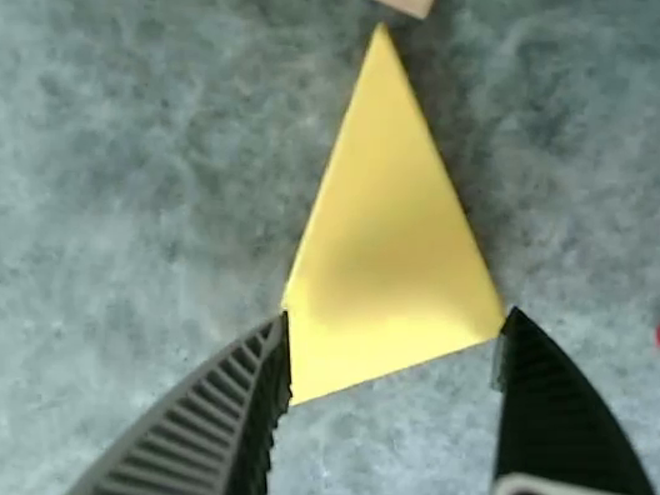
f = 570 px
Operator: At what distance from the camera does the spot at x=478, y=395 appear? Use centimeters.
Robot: Maybe 16.0 centimeters.
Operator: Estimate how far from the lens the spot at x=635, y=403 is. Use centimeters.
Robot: I'd estimate 16.2 centimeters.
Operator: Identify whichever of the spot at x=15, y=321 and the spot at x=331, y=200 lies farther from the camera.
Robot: The spot at x=15, y=321 lies farther out.
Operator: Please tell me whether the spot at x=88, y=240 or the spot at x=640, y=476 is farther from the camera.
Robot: The spot at x=88, y=240 is further.
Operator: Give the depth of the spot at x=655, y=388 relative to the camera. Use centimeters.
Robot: Estimated at 15.9 centimeters.
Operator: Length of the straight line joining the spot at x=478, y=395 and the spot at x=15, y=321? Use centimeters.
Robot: The distance is about 13.0 centimeters.
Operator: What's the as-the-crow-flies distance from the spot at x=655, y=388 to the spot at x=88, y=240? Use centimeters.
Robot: That's roughly 16.0 centimeters.
